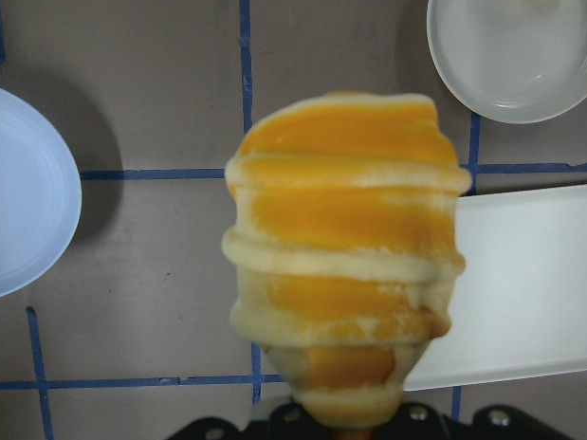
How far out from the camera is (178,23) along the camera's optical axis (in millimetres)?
434

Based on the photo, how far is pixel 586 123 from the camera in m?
0.46

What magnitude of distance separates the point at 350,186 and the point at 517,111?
41.8 centimetres

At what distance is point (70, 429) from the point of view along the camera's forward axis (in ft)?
1.71

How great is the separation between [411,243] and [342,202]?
0.02 metres

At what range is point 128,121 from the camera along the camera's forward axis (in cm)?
45.1

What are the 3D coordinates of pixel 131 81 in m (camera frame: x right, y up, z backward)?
(-0.162, 0.139, -0.444)

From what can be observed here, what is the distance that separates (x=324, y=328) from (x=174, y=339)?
17.07 inches

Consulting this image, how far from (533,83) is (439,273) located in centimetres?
42.8

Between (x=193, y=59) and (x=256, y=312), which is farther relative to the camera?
(x=193, y=59)

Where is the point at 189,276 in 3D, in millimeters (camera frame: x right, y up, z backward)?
(-114, -62, -486)

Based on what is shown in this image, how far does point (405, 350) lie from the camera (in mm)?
109

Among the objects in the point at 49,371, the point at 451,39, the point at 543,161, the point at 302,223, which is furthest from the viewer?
the point at 49,371

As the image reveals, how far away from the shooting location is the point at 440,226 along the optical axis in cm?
11.0

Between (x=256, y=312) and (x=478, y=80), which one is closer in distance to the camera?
(x=256, y=312)

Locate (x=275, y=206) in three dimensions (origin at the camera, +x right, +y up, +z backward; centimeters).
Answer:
(-0.4, 0.3, -10.7)

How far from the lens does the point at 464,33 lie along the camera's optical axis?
43.7 centimetres

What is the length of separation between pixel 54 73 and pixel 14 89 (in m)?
0.04

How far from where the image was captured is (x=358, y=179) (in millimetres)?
103

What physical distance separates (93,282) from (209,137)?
0.670 ft

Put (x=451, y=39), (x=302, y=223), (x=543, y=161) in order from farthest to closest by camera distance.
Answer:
(x=543, y=161) → (x=451, y=39) → (x=302, y=223)

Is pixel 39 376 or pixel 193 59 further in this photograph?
pixel 39 376

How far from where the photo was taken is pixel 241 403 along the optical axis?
51.8cm
